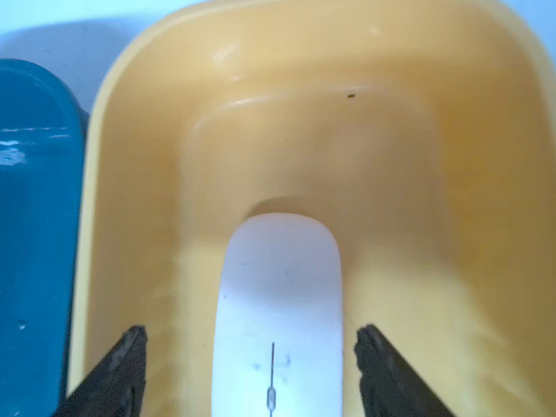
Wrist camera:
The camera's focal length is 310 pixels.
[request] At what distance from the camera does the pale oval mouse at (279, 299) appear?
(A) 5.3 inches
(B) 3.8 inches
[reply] (A) 5.3 inches
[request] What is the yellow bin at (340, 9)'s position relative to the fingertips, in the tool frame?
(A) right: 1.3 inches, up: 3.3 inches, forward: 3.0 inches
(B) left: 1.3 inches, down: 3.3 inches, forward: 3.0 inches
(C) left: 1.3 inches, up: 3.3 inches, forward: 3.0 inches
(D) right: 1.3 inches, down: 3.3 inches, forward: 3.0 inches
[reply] (A) right: 1.3 inches, up: 3.3 inches, forward: 3.0 inches
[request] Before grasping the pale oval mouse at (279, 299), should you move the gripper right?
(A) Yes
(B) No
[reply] (A) Yes
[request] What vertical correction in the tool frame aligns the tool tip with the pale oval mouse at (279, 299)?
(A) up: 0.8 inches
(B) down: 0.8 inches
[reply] (B) down: 0.8 inches
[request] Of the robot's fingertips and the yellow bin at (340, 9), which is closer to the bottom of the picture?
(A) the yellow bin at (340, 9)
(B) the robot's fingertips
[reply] (B) the robot's fingertips
